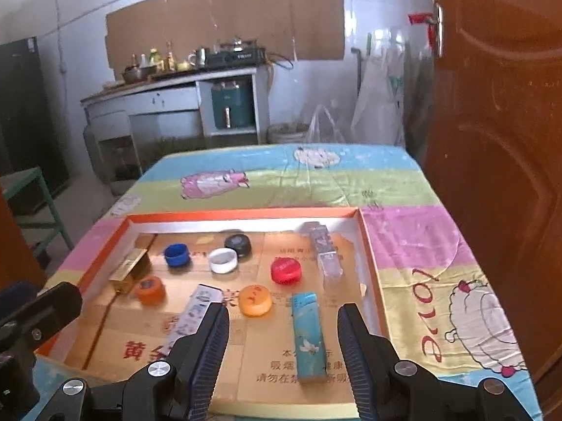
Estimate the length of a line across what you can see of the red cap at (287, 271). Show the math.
Actual size ≈ 3.0 cm
Endpoints: (270, 271), (301, 271)
Apparent size = 301 - 270 = 31 px
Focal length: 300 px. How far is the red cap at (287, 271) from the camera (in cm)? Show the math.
Depth = focal length * actual size / apparent size = 300 * 3.0 / 31 = 29.0 cm
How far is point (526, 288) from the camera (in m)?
0.47
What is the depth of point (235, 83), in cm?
158.4
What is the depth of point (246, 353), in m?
0.23
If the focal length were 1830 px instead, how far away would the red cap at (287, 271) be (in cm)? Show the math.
Depth = focal length * actual size / apparent size = 1830 * 3.0 / 31 = 177.1 cm
